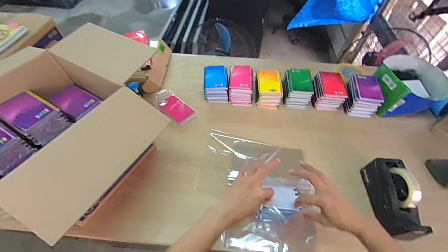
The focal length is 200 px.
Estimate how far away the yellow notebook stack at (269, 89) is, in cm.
83.6
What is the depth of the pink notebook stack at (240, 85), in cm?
85.4
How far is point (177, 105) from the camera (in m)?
0.794
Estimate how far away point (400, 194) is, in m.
0.536
